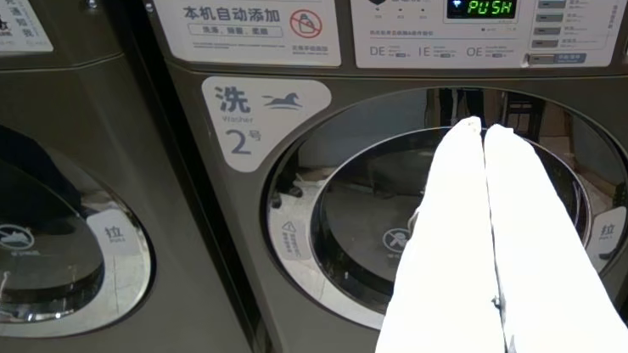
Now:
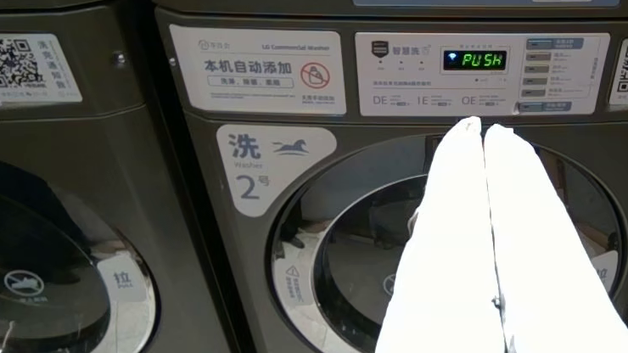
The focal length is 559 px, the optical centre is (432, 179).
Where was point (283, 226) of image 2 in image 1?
[277, 180]
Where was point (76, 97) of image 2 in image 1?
[46, 46]
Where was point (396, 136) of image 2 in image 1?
[396, 89]
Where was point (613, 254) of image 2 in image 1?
[621, 211]
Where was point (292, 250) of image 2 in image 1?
[289, 200]
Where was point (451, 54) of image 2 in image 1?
[456, 1]
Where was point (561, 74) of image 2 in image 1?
[576, 23]
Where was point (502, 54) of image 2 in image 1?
[512, 1]
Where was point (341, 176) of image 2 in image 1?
[337, 130]
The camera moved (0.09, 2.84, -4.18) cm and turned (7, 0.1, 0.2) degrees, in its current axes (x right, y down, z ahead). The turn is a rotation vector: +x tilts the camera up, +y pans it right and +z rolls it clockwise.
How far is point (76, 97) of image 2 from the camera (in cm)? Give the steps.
Same point in image 1: (46, 46)
Lens distortion: small
With the camera's turn undone = (46, 46) rotated by (-7, -0.1, -0.2) degrees = (52, 118)
Parallax in x = 52 - 76 = -24 px
Pixels from centre = 52 - 432 = -380 px
Depth = (focal length * move right - pixels from centre * move ahead) / parallax = (559 * 0.09 - (-380) * (-4.18)) / (-24) = (50.31 - 1588.4) / (-24) = -1538.09 / (-24) = 64.1 cm
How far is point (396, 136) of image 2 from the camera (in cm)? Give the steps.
Same point in image 1: (396, 89)
Lens distortion: small
With the camera's turn undone = (396, 89) rotated by (-7, -0.1, -0.2) degrees = (395, 158)
Parallax in y = 158 - 136 = 22 px
Pixels from centre = 158 - 179 = -21 px
Depth = (focal length * move down - pixels from centre * move ahead) / parallax = (559 * 2.84 - (-21) * (-4.18)) / 22 = (1587.56 - 87.78) / 22 = 1499.78 / 22 = 68.2 cm
